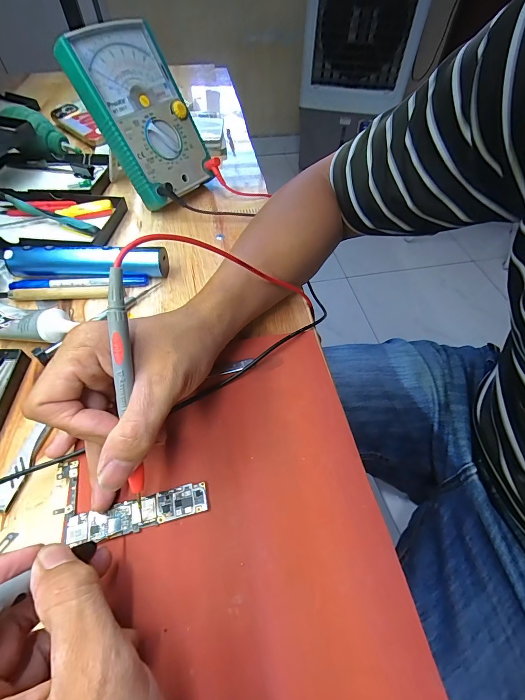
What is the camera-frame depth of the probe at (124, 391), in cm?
18.4
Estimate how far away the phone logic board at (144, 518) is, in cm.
20.1
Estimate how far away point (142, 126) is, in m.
0.35
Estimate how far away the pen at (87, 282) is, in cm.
32.3
